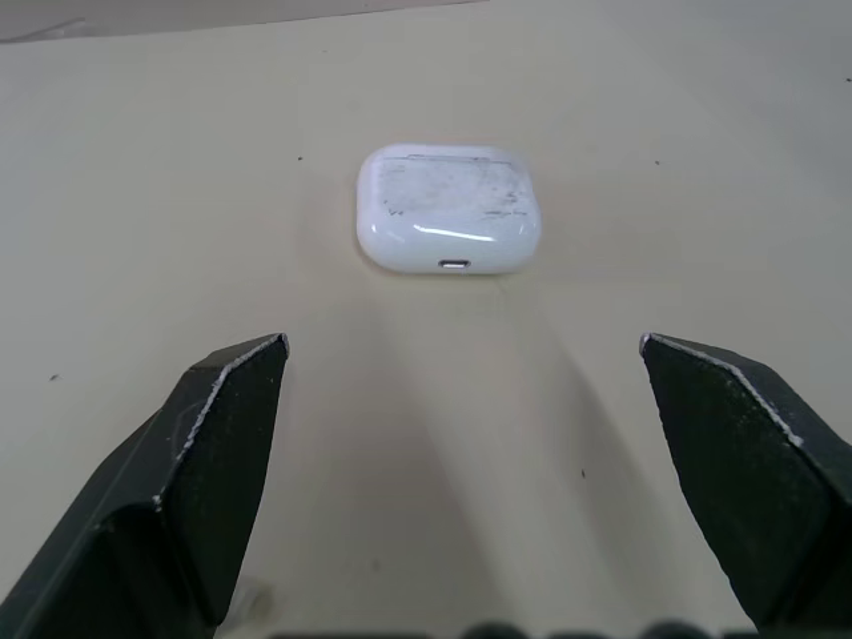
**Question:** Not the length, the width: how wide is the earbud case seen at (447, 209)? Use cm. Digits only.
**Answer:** 5.1

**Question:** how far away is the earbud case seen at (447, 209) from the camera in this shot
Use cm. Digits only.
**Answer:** 14.1

